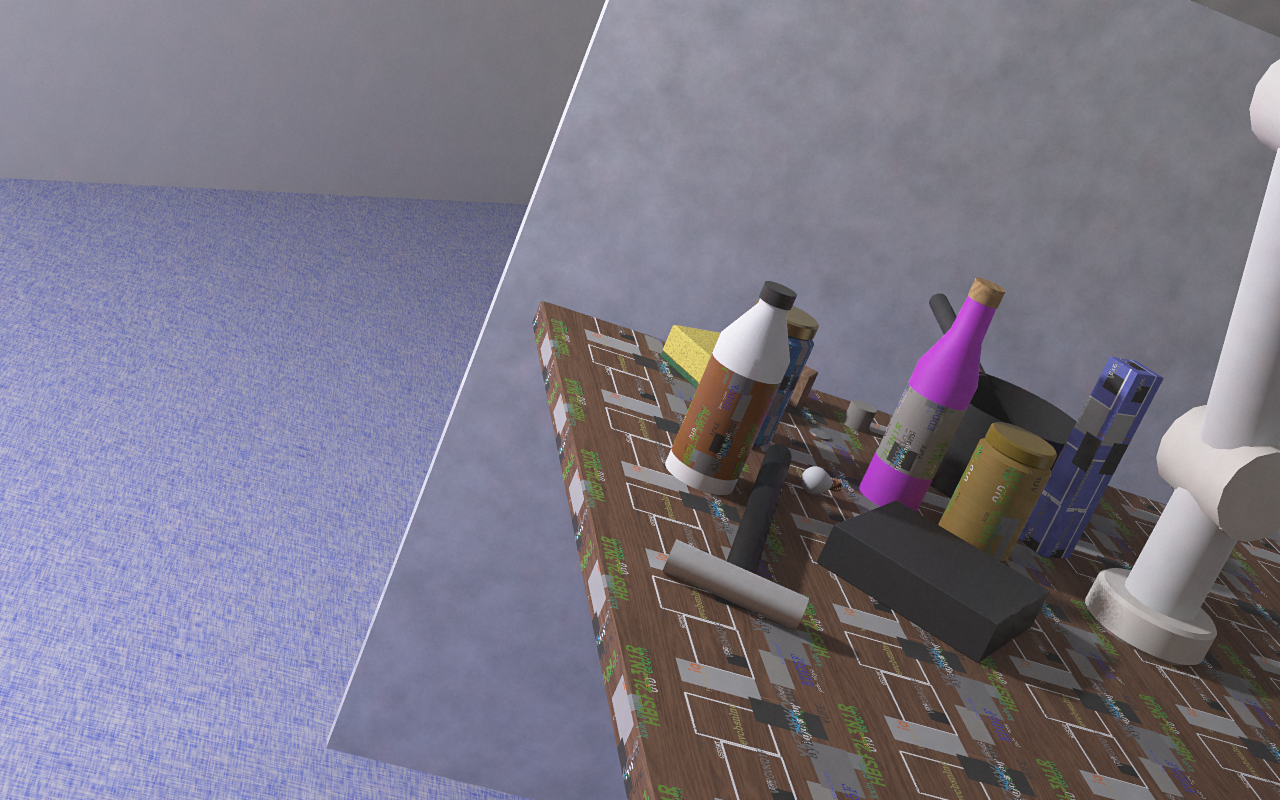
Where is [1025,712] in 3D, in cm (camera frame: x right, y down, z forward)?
(29.8, 24.2, 133.7)

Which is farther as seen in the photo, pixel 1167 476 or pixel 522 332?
pixel 522 332

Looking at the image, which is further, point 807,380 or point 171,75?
point 171,75

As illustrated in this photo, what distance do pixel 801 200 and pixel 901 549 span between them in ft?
2.306

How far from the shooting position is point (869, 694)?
1.262 m

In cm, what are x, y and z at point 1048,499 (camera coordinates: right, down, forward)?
(39.8, 9.7, 168.4)

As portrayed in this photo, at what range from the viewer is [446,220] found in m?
4.697

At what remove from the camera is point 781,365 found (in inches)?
58.00

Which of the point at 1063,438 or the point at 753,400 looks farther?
the point at 1063,438

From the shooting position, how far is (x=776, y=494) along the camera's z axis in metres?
1.498

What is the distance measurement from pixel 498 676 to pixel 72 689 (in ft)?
1.749

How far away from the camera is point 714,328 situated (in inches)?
82.59

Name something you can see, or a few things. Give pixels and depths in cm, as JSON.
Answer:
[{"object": "hammer", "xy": [746, 553], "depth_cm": 134.7}, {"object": "bottle", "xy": [932, 405], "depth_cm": 160.5}]

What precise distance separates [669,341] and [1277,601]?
0.707 metres

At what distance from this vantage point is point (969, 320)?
1.593m

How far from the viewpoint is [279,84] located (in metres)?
4.181

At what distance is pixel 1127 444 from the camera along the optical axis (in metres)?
1.669

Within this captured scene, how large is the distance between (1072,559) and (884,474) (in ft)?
0.754
